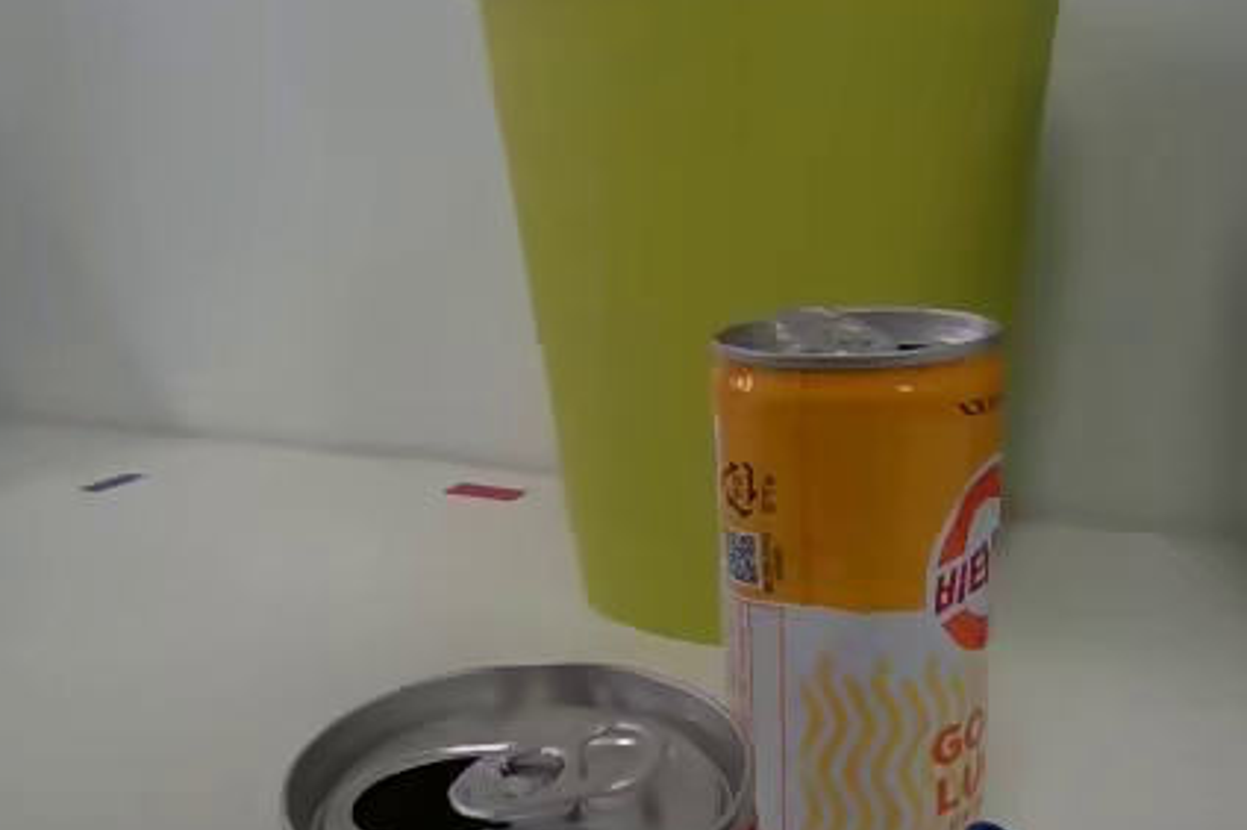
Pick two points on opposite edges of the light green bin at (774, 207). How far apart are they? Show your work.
Real span ≈ 17.2 cm
Edge pixels: (532, 309), (1033, 222)
Apparent span = √((1033 - 532)² + (309 - 222)²) = 508 px
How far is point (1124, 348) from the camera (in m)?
0.466
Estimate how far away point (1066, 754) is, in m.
0.318
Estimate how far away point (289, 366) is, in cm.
71.2
